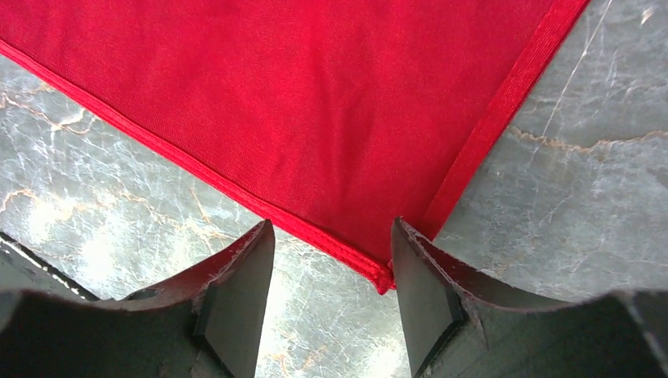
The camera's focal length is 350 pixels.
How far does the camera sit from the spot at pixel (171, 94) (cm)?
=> 18.5 cm.
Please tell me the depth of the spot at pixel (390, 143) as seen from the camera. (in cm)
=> 15.1 cm.
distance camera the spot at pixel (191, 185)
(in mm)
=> 196 mm.
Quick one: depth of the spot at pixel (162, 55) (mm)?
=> 181 mm.
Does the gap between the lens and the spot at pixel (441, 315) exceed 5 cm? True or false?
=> True.
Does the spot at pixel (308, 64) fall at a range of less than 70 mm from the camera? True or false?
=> False.
